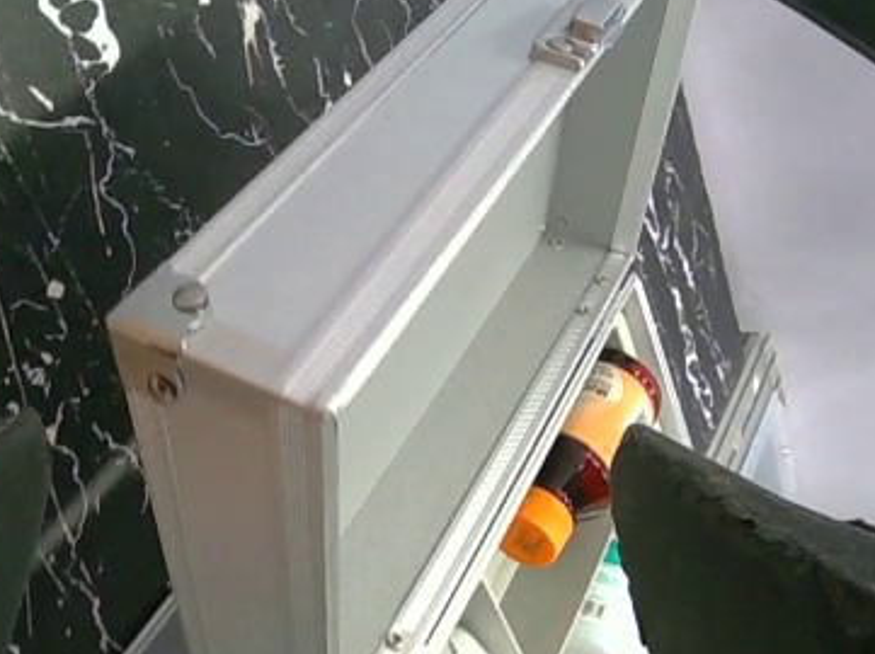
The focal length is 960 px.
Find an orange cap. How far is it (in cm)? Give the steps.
Position in the image: (541, 526)
Edge pixels: (524, 562), (556, 497)
Size in the image = √((556 - 524)² + (562 - 497)²) = 72 px
Actual size ≈ 2.8 cm
Distance from the camera = focal length × actual size / size in the image = 960 × 2.8 / 72 = 37.3 cm
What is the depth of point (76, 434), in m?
0.330
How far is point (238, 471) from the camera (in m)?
0.162
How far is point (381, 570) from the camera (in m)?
0.291
